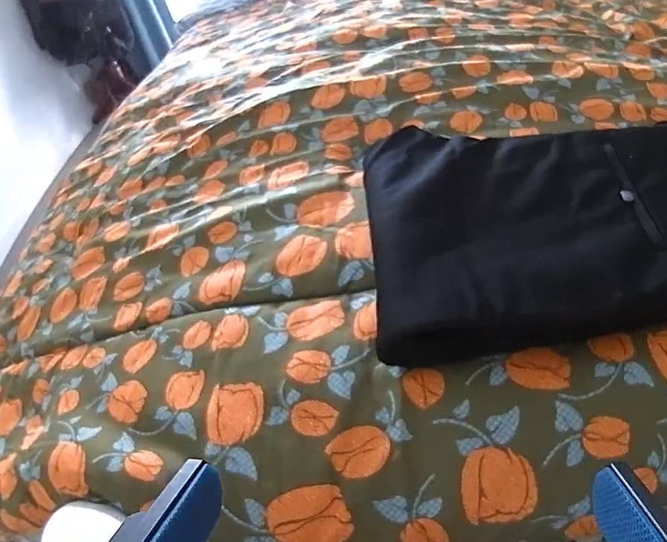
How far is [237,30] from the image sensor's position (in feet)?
3.350

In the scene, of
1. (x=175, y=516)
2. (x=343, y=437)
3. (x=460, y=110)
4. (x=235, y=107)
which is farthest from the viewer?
(x=235, y=107)

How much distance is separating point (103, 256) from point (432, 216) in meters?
0.393

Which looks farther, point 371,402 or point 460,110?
point 460,110

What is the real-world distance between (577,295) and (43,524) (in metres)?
0.456

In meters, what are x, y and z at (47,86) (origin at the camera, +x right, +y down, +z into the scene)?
(-1.578, -1.039, 1.991)

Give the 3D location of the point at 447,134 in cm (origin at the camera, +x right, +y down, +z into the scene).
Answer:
(11.9, -15.3, 47.8)

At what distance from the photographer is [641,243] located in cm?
26.4

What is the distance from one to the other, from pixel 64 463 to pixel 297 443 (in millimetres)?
193

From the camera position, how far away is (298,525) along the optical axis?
0.250m

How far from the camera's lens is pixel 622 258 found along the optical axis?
261 mm

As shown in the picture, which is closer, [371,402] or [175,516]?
[175,516]

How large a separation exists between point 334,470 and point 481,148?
11.52 inches

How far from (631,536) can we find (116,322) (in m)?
0.441

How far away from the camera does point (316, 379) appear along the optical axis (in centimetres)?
29.6

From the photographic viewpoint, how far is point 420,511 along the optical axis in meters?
0.238

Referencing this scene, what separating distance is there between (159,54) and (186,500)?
286.3 centimetres

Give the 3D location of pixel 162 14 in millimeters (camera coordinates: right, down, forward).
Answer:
(-1080, -1571, 2341)

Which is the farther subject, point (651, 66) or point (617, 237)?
point (651, 66)

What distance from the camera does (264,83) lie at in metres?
0.685

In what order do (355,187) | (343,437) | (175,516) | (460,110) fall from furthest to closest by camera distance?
(460,110), (355,187), (343,437), (175,516)

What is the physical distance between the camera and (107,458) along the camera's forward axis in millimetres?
289

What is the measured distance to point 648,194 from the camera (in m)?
0.289
